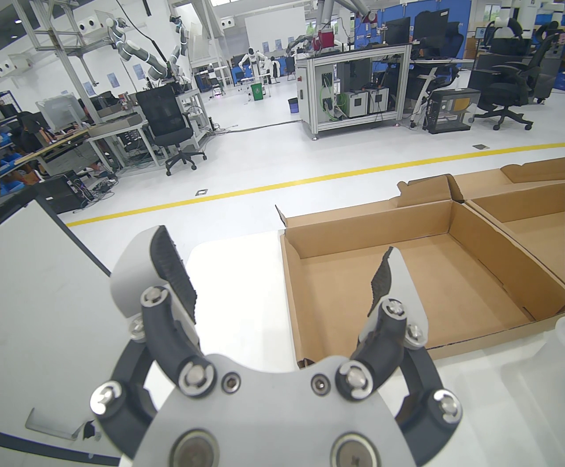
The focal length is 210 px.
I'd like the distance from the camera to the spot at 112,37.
~105.4 in
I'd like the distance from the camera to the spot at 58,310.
~15.5 in
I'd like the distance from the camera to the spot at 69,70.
~120.2 in
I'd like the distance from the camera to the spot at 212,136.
~160.1 in
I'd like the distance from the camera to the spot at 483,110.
~104.0 in
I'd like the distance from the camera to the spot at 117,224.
~86.6 in
